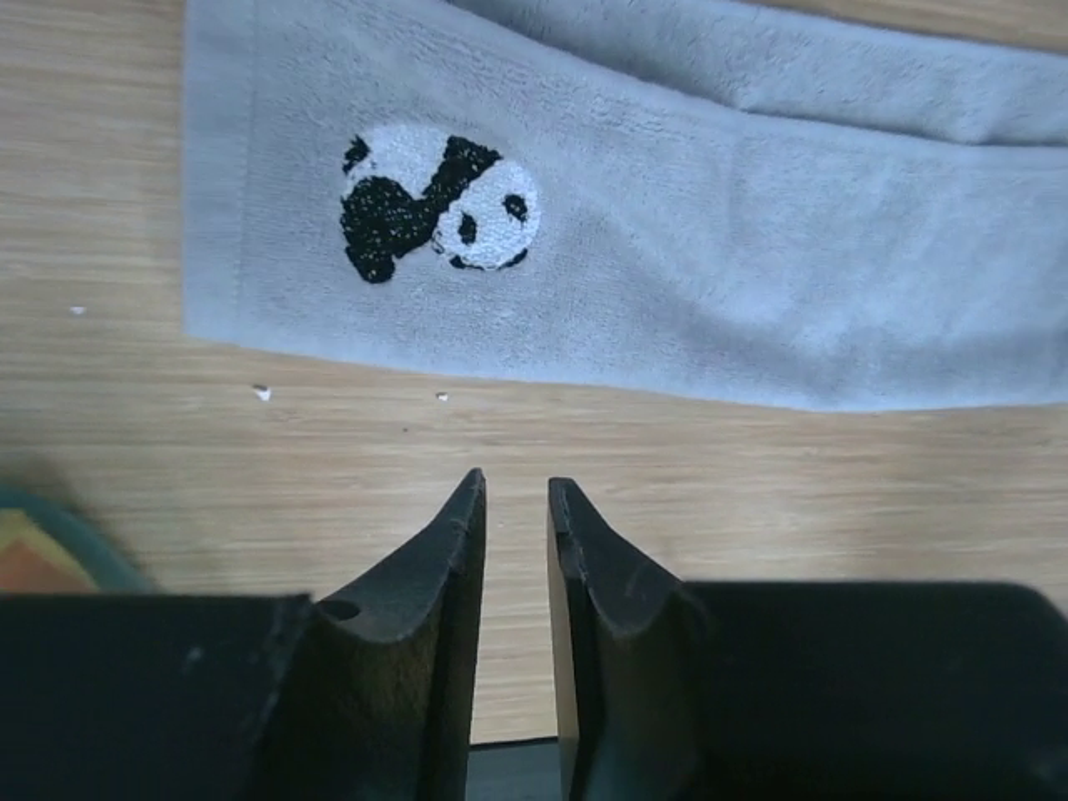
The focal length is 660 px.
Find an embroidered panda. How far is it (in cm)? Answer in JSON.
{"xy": [431, 187], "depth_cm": 20.8}
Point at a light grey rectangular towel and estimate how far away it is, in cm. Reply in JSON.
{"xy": [706, 199], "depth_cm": 22.3}
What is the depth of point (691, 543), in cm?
33.4
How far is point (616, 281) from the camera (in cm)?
23.7
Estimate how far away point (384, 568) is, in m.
0.090
